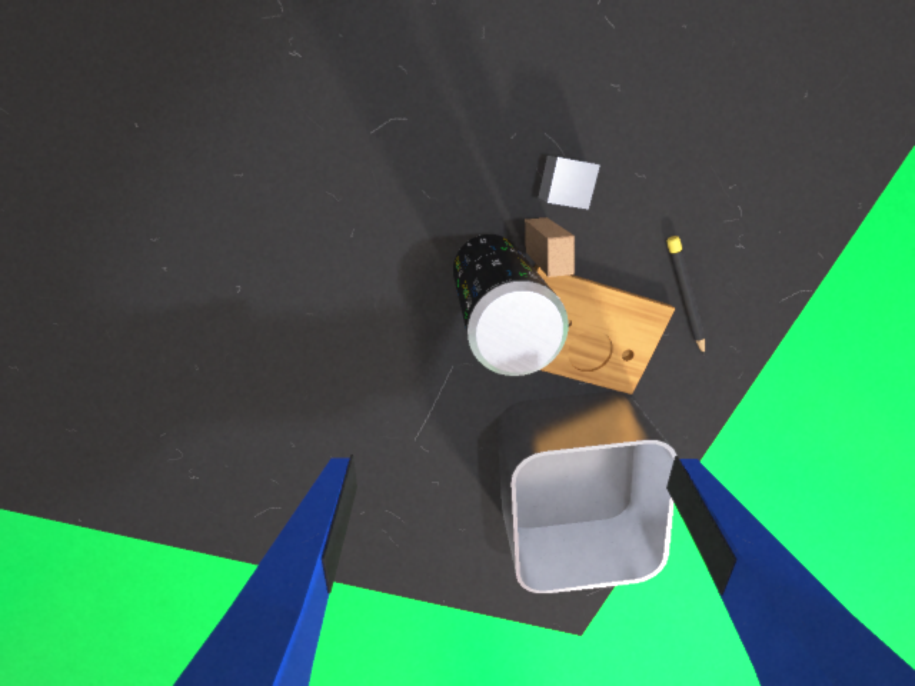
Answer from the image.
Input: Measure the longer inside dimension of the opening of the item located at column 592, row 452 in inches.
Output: 5.4
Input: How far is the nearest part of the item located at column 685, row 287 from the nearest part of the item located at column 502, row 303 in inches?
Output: 4.4
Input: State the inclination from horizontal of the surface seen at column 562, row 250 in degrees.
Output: 0
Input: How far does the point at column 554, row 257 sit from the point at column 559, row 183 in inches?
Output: 2.3
